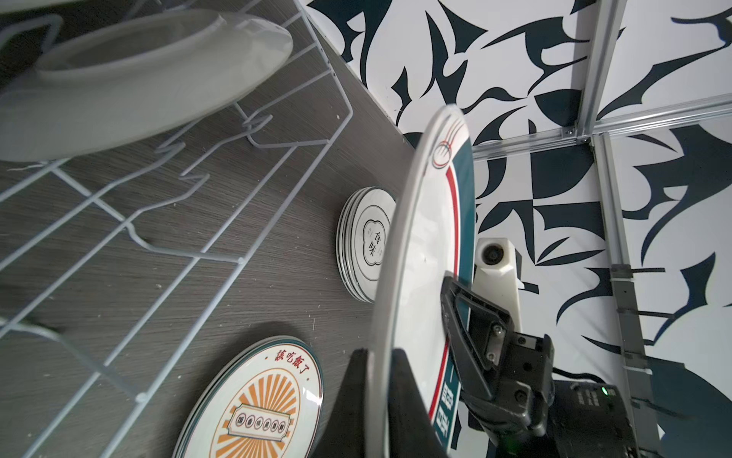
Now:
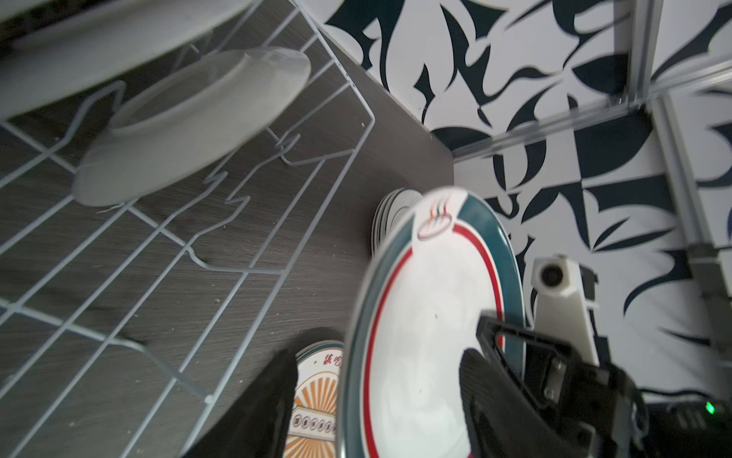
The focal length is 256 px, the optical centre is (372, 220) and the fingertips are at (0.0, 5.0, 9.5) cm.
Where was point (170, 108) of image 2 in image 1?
[120, 59]
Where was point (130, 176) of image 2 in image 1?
[60, 129]
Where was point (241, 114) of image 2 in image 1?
[208, 81]
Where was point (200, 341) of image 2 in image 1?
[135, 330]
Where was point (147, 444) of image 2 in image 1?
[54, 448]
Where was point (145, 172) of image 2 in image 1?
[80, 127]
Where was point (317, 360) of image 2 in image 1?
[268, 356]
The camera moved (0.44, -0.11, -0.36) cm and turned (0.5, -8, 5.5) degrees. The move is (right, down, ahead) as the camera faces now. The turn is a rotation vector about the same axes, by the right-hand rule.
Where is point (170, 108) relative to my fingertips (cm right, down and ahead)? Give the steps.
Match in image 1: (120, 59)
Lens distortion: small
Corrected for the turn = (120, 59) rotated by (-0.5, 8, -5.5) degrees = (171, 101)
Shift in y = 101 - 108 = -7 px, too small to triangulate
Estimated depth ≈ 15.0 cm
Right of the camera ≈ -12.0 cm
Down from the camera ≈ -6.2 cm
From the fingertips = (right, down, depth) - fingertips = (-12.0, -6.2, 15.0) - (0.0, 5.0, 9.5) = (-12.0, -11.2, 5.5) cm
Between the fingers? no
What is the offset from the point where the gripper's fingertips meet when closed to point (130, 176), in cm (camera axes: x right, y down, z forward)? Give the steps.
Match in image 1: (60, 129)
Lens distortion: small
Corrected for the turn = (60, 129) rotated by (-0.5, 8, -5.5) degrees = (131, 168)
Shift in y = 168 - 176 = -8 px, too small to triangulate
Estimated depth ≈ 13.7 cm
Right of the camera ≈ -13.1 cm
Down from the camera ≈ -2.2 cm
From the fingertips = (right, down, depth) - fingertips = (-13.1, -2.2, 13.7) - (0.0, 5.0, 9.5) = (-13.1, -7.2, 4.2) cm
Between the fingers? no
